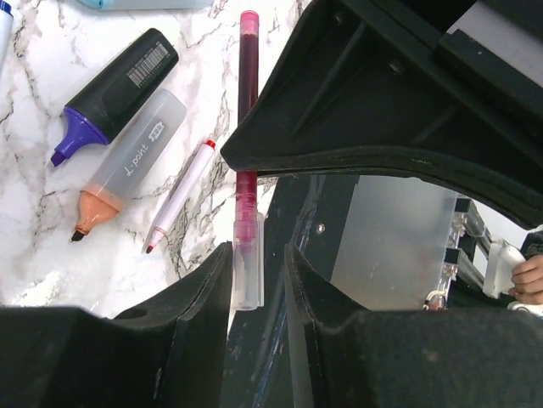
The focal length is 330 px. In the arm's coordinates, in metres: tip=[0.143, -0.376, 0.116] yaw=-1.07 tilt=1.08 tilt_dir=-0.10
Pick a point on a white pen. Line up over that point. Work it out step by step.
White pen: pixel (174, 206)
Spot straight below the gripper: (250, 248)
Offset right in the picture ~ 0.010 m (measured parallel to the ground, though from here the point appears left of the landing spot)
Offset up in the picture ~ 0.016 m
Picture right, in the arm's axes = (cos(yaw), sin(yaw)) = (cos(-1.07), sin(-1.07)) = (0.480, -0.877)
Picture up, in the arm's axes = (-sin(yaw), cos(yaw)) = (0.877, 0.480)
Move = offset right * picture right + offset up * picture up = 0.010 * (0.480, -0.877) + 0.016 * (0.877, 0.480) = (0.019, -0.001) m
Goal = tip + move = (0.143, -0.376) + (0.019, -0.001) = (0.162, -0.377) m
Distance to move = sqrt(0.019**2 + (-0.001)**2) = 0.019 m
Lined up already (within 0.02 m)? 0.019 < 0.02, so yes
